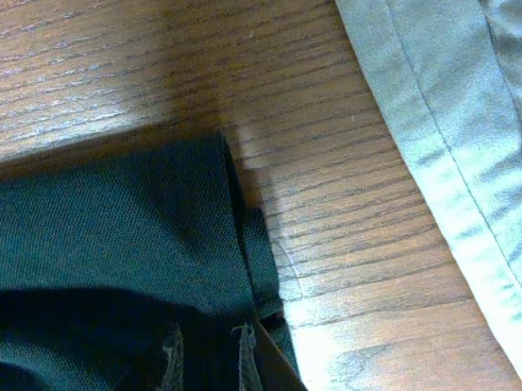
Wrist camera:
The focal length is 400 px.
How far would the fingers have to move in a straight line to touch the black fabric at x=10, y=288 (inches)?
My estimate: 3.3 in.
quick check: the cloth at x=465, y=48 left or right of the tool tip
Right!
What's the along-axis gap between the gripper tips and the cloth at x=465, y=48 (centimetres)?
4.7 cm along the approach axis.
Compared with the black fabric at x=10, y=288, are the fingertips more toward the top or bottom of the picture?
The fingertips are nearer the bottom of the picture than the black fabric at x=10, y=288.
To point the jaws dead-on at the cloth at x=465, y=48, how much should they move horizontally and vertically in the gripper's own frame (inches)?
Move 2.8 in right and 2.6 in up.
